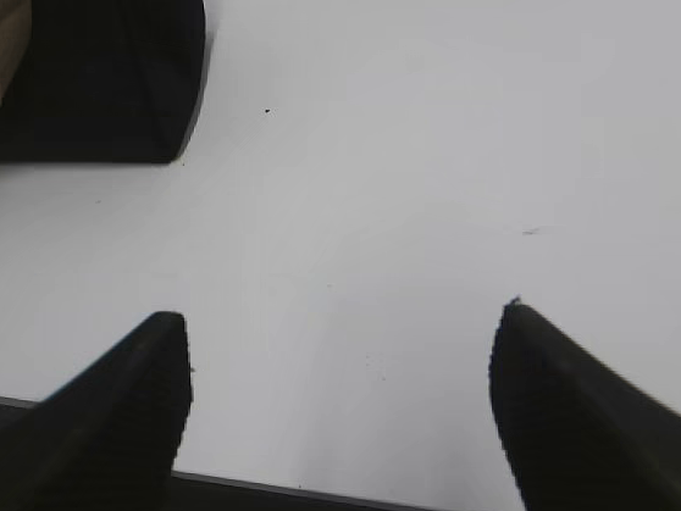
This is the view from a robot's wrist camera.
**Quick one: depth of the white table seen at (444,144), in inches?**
Approximately 17.4 inches

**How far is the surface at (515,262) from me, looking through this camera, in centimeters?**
Approximately 39.3 centimeters

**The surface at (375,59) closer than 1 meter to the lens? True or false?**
True

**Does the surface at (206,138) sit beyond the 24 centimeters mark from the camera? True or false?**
True

